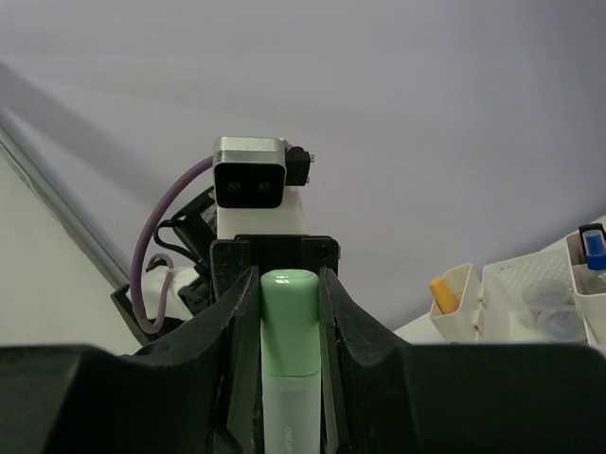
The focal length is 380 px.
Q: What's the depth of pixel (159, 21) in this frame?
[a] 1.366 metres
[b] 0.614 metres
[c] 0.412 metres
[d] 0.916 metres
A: [b] 0.614 metres
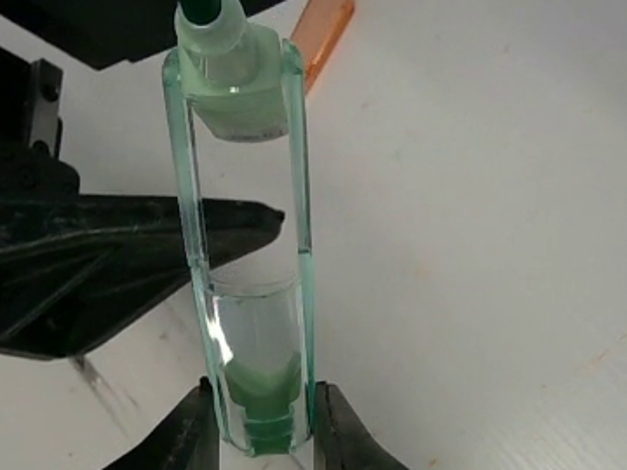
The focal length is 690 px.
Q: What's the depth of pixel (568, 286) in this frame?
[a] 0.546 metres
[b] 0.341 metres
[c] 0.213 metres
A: [b] 0.341 metres
